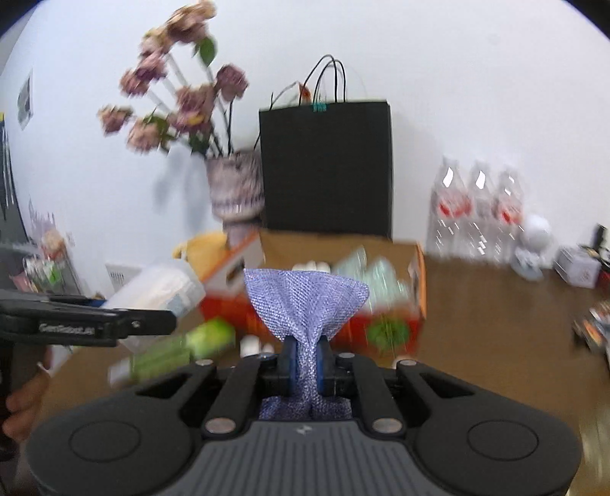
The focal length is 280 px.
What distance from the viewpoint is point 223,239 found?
58.3 cm

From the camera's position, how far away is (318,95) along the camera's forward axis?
0.52m

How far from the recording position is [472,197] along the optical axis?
1.590 feet

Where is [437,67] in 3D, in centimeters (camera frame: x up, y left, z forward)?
(41.1, -26.1, 40.6)

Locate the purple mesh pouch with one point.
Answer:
(305, 301)

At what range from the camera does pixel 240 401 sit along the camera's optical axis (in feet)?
0.21

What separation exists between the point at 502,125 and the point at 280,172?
1.555 ft

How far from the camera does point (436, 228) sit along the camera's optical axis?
55.5cm

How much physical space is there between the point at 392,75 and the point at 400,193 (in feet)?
0.85

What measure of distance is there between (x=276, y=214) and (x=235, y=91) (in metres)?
0.26

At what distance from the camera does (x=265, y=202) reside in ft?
1.87

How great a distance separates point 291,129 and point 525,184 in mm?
504

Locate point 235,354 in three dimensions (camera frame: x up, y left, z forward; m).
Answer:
(-0.110, 0.098, 0.378)

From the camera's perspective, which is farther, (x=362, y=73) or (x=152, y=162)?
(x=152, y=162)

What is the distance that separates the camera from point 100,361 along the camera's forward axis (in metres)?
0.36

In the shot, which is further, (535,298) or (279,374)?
(535,298)

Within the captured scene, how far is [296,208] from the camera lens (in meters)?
0.55

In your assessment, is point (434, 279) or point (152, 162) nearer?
point (434, 279)
